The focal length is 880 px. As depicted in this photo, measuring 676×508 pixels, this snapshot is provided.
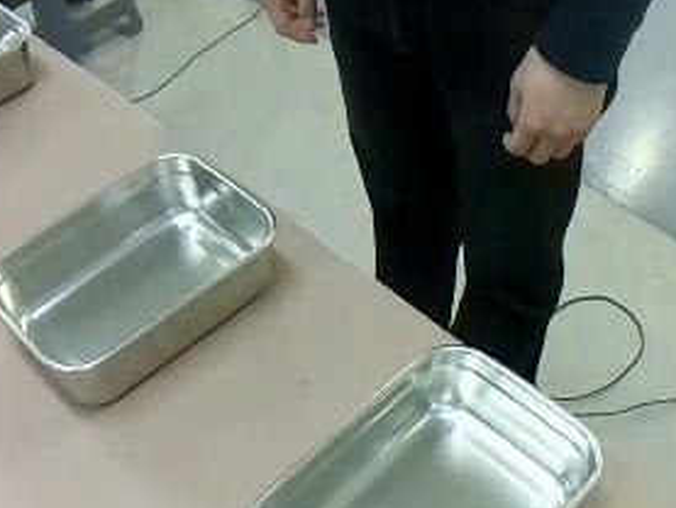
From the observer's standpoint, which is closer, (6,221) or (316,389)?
(316,389)

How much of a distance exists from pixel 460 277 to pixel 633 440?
1.444 feet

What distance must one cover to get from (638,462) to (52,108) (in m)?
1.17

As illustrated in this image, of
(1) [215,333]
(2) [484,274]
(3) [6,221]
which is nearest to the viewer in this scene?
(1) [215,333]

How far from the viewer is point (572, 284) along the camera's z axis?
69.49 inches

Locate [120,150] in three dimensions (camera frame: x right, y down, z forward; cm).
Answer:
(-18.5, -9.0, 73.8)

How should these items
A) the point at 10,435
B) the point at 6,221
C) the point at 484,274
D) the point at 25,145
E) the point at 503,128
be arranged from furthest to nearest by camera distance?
the point at 484,274
the point at 503,128
the point at 25,145
the point at 6,221
the point at 10,435

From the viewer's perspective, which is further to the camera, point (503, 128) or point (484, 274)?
point (484, 274)

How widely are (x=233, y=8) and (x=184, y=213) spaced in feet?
6.73

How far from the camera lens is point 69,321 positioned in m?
0.61

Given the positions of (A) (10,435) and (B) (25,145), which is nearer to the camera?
(A) (10,435)

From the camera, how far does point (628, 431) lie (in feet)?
4.99

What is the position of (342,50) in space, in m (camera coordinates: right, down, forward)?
(0.005, -0.246, 1.047)

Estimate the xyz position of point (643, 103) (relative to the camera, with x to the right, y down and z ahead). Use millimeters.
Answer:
(788, -401, 2187)

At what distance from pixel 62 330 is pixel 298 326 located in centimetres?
16.9

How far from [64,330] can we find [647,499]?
41.0 cm

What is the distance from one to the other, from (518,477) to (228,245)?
269mm

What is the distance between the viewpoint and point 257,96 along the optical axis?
7.474ft

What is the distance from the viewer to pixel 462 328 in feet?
4.37

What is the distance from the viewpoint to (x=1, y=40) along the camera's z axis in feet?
2.71

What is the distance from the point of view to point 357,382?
0.57 metres

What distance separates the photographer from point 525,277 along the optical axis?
3.838 feet

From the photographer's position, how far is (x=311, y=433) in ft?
1.79
